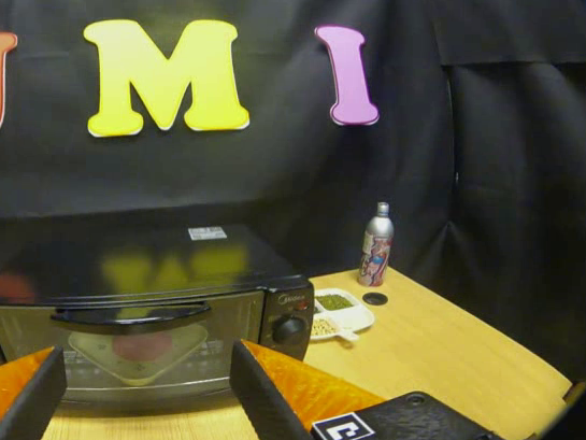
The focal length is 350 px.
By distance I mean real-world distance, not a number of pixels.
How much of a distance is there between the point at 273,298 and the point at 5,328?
25.3 centimetres

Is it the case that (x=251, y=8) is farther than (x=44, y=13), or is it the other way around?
(x=251, y=8)

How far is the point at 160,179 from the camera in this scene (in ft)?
2.10

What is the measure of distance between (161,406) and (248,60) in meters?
0.75

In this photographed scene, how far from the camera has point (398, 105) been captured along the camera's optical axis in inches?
35.61

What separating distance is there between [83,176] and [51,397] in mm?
591

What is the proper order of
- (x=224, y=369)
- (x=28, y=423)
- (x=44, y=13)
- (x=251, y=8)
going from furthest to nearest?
(x=251, y=8) → (x=44, y=13) → (x=224, y=369) → (x=28, y=423)

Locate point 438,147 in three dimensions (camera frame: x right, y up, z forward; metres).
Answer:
(0.479, 0.234, 1.000)

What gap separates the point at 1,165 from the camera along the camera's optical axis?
0.47 metres

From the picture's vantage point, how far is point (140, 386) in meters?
0.30

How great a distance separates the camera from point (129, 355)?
0.29 metres

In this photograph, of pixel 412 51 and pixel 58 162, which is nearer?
pixel 58 162

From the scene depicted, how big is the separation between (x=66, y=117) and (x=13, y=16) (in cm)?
30.6

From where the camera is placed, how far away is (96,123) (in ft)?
1.84

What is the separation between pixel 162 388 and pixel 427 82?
1087 millimetres

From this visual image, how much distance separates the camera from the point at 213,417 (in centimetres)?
33.7

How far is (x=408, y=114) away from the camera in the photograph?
3.035 feet

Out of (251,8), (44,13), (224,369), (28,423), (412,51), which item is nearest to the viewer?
(28,423)

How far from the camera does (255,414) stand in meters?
0.11

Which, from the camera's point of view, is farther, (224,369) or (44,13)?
(44,13)

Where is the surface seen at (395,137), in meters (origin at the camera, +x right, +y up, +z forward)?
(0.304, 0.247, 0.921)

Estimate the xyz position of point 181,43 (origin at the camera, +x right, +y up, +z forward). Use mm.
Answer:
(-205, 430, 621)

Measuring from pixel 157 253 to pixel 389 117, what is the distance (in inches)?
30.25
